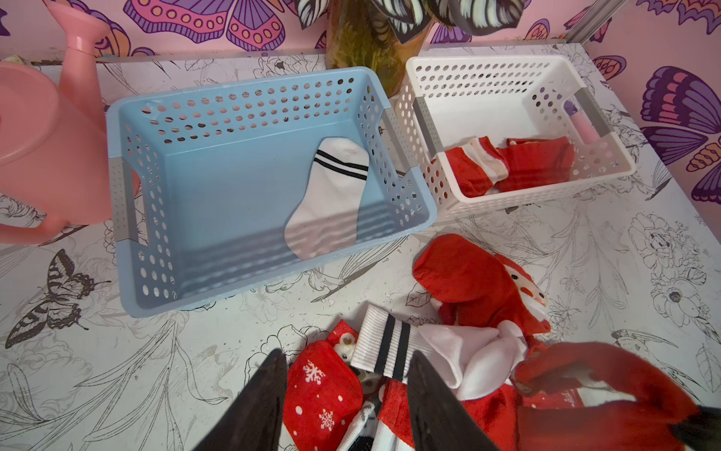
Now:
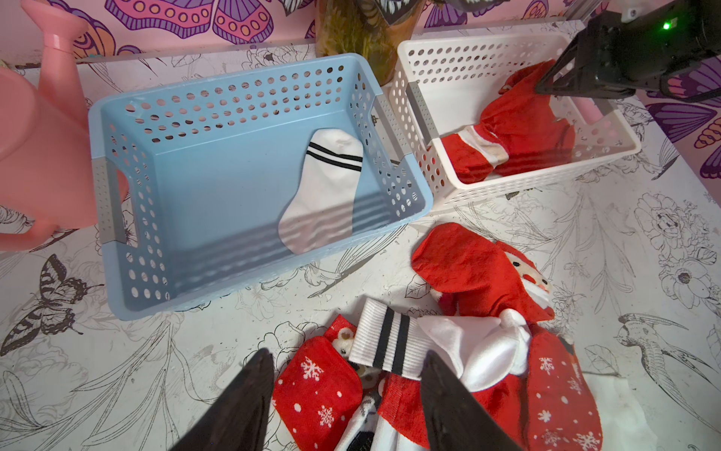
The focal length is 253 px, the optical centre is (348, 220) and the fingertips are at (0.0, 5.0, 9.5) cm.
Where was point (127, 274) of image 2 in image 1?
[138, 272]
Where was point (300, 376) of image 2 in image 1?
[302, 379]
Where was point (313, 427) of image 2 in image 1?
[313, 430]
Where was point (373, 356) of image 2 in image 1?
[374, 361]
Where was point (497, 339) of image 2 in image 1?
[494, 349]
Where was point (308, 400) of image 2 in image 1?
[309, 403]
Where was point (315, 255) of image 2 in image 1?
[321, 260]
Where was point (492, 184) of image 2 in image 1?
[493, 198]
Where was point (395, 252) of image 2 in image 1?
[398, 261]
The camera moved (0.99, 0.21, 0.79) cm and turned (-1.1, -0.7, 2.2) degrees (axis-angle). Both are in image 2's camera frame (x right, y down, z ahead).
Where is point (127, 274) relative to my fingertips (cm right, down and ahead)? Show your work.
In image 1: (138, 272)
Lens distortion: small
Corrected for the turn = (138, 272) rotated by (1.1, 0.7, -2.2) degrees = (146, 274)
Disparity in x = 146 - 127 = 19 px
Pixels from centre = 146 - 348 = -202 px
Depth = (focal length * move right - pixels from centre * move ahead) / disparity = (253 * 0.99 - (-202) * 0.79) / 19 = (250.47 - (-159.58)) / 19 = 410.05 / 19 = 21.6 cm
Right of the camera ~ -18.9 cm
Down from the camera ~ 4.3 cm
From the fingertips = (right, down, depth) - fingertips = (-18.9, 4.3, 21.6) - (0.0, 5.0, 9.5) = (-18.9, -0.7, 12.1) cm
If I closed now, would that point be between the fingertips? no
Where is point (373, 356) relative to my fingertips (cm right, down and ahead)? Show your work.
In image 1: (374, 361)
Lens distortion: small
Corrected for the turn = (374, 361) rotated by (1.1, 0.7, -2.2) degrees = (382, 354)
Disparity in x = 382 - 373 = 9 px, too small to triangulate
Estimated depth ~ 24.8 cm
Right of the camera ~ 2.4 cm
Down from the camera ~ 12.4 cm
From the fingertips = (right, down, depth) - fingertips = (2.4, 12.4, 24.8) - (0.0, 5.0, 9.5) = (2.4, 7.4, 15.3) cm
If I closed now, would that point be between the fingertips? no
